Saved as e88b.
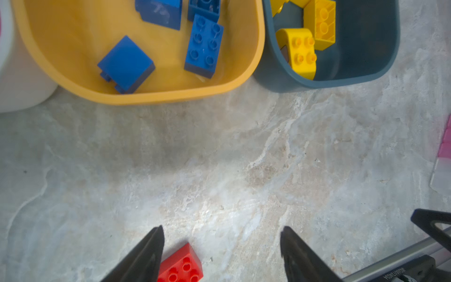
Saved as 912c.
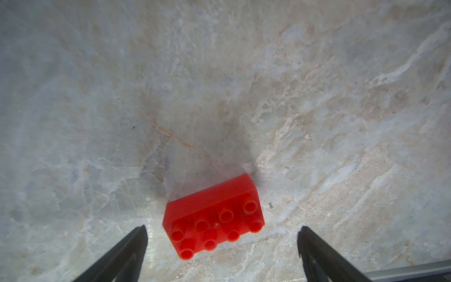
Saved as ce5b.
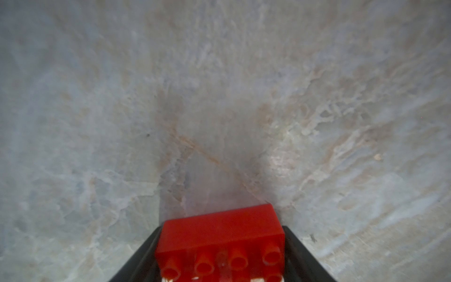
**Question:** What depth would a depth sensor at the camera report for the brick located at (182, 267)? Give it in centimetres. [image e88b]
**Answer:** 16.4 centimeters.

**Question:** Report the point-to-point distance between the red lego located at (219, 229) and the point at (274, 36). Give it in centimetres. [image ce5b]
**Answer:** About 8.7 centimeters apart.

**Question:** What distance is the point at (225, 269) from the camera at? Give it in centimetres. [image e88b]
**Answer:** About 19.9 centimeters from the camera.

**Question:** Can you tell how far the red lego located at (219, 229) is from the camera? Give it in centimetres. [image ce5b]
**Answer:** 8.2 centimeters.

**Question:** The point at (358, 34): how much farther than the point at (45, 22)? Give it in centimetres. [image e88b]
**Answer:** It's 9.7 centimeters farther away.

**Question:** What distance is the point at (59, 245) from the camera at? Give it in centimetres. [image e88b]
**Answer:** I'd say 15.5 centimeters.

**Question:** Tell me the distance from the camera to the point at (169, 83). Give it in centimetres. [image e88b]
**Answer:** I'd say 17.4 centimeters.

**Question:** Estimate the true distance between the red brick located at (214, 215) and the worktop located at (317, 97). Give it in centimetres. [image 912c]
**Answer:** Around 10.2 centimeters.

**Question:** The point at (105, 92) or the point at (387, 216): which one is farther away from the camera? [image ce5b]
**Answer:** The point at (387, 216) lies farther out.

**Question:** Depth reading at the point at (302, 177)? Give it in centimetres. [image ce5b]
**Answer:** The camera is 8.7 centimeters from the point at (302, 177).

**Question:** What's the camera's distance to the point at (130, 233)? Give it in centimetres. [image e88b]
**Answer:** It's about 17.1 centimeters away.

